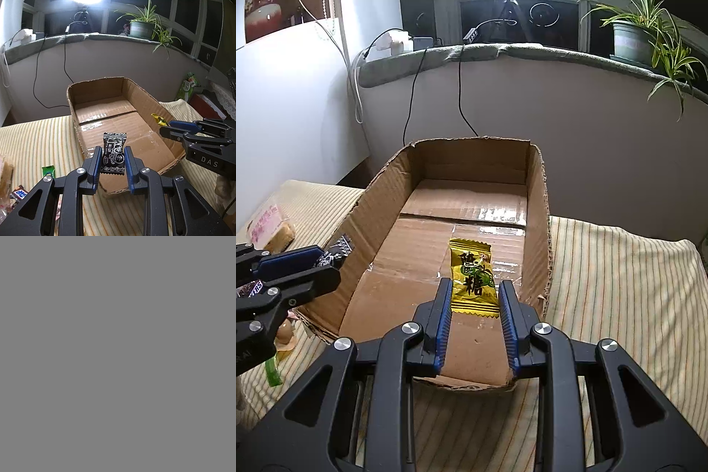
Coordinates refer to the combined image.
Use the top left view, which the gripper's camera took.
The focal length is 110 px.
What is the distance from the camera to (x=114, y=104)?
0.998ft

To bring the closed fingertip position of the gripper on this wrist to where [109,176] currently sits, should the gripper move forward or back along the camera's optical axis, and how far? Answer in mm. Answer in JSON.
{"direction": "forward", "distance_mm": 33}

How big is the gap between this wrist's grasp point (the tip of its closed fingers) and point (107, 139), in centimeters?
1.4

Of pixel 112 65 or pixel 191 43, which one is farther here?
pixel 191 43

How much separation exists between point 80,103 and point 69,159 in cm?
16.1

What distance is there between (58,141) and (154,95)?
27.50 inches

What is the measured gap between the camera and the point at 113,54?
0.48 metres

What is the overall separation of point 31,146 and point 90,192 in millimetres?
195

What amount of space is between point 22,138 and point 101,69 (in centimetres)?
45.4

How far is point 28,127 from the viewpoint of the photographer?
0.21 m

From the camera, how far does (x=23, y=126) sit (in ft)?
0.68

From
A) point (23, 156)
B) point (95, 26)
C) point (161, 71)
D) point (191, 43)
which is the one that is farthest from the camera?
point (191, 43)

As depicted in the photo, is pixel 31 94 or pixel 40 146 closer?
pixel 40 146

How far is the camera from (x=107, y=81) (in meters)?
0.30

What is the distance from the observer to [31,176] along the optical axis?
133mm

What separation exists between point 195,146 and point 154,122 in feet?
0.52

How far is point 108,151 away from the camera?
0.391ft

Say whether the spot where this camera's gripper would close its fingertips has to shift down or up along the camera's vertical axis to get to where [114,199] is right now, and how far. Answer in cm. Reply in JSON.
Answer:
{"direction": "down", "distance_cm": 8.9}

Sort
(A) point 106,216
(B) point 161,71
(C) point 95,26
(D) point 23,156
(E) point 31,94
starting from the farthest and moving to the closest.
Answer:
(C) point 95,26, (B) point 161,71, (E) point 31,94, (D) point 23,156, (A) point 106,216

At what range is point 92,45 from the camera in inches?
16.25

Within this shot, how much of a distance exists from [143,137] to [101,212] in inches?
6.61

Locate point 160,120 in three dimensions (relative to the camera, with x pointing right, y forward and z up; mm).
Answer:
(70, 173, -4)

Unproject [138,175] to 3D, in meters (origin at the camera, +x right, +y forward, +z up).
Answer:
(0.016, 0.076, -0.044)

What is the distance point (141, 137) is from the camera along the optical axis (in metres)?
0.23

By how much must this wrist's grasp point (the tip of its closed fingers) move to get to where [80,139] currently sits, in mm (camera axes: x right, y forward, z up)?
(-46, 15, 8)

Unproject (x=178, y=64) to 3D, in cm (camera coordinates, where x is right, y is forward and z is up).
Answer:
(42.1, 62.3, 36.7)

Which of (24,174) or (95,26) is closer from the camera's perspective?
(24,174)
